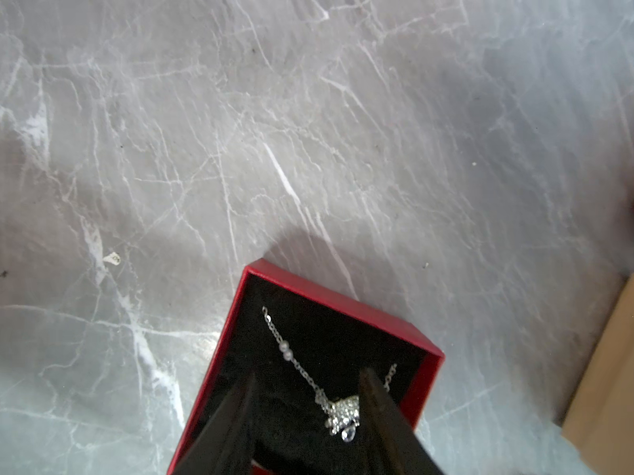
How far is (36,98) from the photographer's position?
0.124 m

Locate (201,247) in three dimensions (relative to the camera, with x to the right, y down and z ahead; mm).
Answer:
(-57, 5, 129)

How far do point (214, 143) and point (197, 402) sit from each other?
108 millimetres

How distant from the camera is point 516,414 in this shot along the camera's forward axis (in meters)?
0.138

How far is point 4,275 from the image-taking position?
0.125 meters

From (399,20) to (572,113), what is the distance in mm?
97

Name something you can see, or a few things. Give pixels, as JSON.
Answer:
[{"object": "necklace", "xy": [341, 412]}, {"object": "open red jewelry box", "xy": [346, 317]}]

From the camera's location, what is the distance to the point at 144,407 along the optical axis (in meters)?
0.130

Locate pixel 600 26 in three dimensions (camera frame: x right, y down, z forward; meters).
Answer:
(0.141, -0.098, 0.136)

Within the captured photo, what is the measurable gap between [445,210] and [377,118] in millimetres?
54

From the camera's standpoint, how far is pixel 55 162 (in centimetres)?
12.5

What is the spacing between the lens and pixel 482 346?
13.7 cm

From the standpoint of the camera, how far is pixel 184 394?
0.429ft

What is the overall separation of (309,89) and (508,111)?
10.0 cm

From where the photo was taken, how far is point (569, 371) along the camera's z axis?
0.455ft
